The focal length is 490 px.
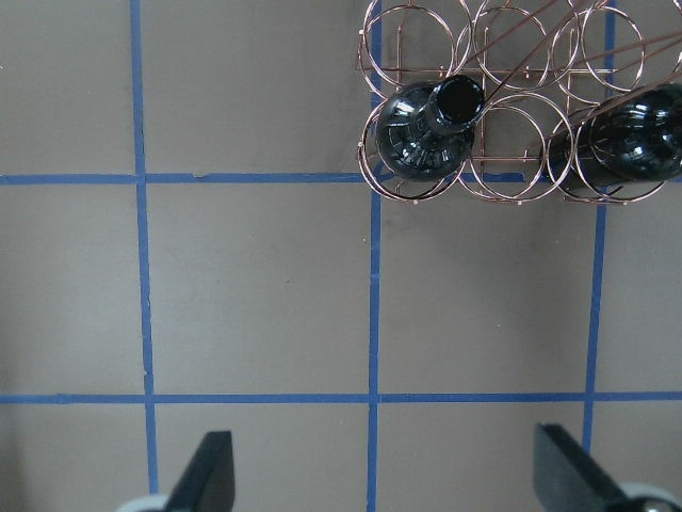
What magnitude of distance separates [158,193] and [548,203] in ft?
1.34

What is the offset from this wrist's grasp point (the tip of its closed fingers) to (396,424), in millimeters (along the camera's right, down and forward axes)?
(44, 130, 385)

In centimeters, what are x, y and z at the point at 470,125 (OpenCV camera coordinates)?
(6.6, -6.8, 26.4)

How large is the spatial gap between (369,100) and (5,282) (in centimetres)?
43.0

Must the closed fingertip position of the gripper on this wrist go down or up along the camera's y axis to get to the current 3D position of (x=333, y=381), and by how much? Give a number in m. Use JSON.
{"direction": "down", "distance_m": 0.081}

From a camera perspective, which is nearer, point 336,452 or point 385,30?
point 385,30

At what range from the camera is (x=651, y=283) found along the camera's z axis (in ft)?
1.73

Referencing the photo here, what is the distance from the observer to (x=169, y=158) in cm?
50.9

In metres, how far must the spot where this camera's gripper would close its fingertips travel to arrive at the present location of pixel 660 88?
0.34

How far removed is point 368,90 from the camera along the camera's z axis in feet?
1.65

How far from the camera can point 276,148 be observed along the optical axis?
509 millimetres

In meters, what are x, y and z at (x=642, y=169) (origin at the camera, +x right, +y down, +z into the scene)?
(0.214, -0.061, 0.357)

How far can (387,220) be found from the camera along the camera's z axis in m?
0.52

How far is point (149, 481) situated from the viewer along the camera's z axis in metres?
0.55

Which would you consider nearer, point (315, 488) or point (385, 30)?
point (385, 30)

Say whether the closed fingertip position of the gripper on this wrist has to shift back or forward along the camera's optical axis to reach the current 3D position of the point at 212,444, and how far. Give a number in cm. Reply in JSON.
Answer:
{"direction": "back", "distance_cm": 2.7}

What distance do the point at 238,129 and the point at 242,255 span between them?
130mm

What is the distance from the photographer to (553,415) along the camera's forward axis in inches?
21.45

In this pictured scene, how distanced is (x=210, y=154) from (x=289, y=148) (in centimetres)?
8.2

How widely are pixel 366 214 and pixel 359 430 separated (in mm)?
238

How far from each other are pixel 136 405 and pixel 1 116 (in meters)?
0.33

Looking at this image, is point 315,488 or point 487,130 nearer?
point 487,130

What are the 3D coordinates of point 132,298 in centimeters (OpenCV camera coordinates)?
(-23.0, 4.9, 52.6)

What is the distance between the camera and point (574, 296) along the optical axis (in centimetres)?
52.9

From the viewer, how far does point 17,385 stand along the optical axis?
1.761 ft
